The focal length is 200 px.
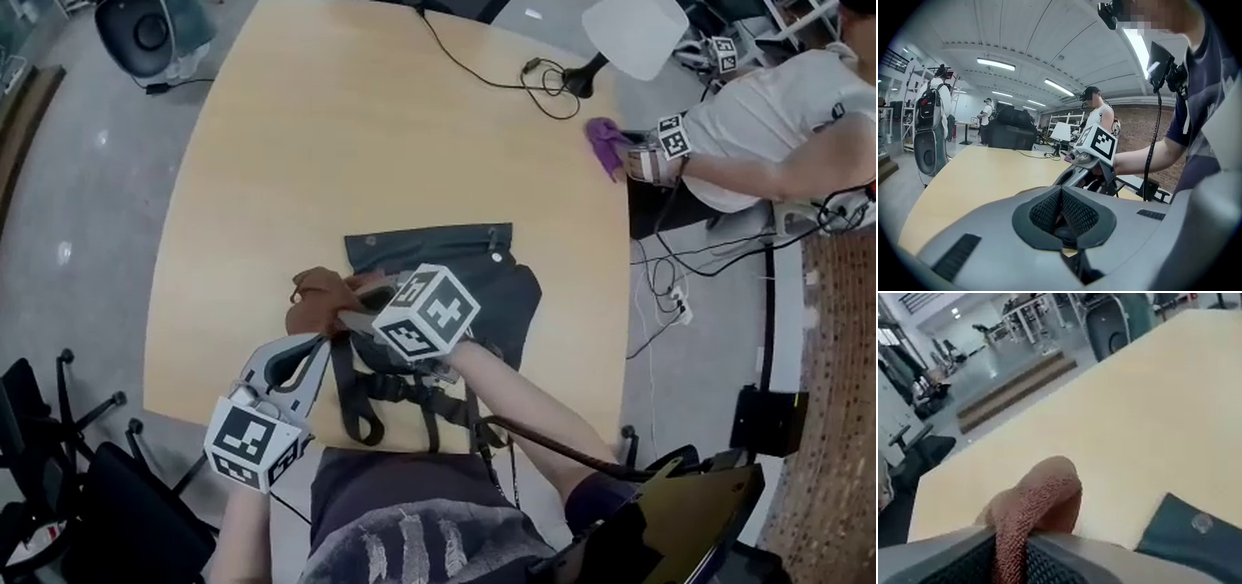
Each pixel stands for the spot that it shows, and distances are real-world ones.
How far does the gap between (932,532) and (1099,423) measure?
1.118ft

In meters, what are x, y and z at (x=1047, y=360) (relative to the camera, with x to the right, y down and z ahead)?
(-0.151, -1.082, 2.709)

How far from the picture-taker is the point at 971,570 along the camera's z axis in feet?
0.242

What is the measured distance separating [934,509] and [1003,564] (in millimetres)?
323

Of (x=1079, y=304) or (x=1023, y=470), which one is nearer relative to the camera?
(x=1023, y=470)

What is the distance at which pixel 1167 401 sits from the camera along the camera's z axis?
32.0 cm

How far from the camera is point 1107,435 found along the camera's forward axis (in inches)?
12.43

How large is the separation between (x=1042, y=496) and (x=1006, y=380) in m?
2.782

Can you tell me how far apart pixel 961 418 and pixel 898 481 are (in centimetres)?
160.7

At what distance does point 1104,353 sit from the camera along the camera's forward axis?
126.0cm

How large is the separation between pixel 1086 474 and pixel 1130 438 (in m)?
0.084

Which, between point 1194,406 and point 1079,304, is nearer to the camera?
point 1194,406

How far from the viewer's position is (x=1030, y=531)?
0.097 metres

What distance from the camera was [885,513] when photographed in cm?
91.6

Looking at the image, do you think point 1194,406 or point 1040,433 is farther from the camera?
point 1040,433

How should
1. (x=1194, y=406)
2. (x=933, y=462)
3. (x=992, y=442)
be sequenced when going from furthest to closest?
(x=933, y=462) → (x=992, y=442) → (x=1194, y=406)

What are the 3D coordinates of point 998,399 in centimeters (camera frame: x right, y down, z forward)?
(-79.3, -50.6, 248.0)

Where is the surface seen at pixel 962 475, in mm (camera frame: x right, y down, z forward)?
(-195, 79, 375)

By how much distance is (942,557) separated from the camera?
0.202ft

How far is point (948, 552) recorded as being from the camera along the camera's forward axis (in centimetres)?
6.6

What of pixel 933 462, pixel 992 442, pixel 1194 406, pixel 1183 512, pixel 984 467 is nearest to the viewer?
pixel 1183 512

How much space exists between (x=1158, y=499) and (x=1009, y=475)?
222 millimetres

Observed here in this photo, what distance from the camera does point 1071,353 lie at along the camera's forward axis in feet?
9.156
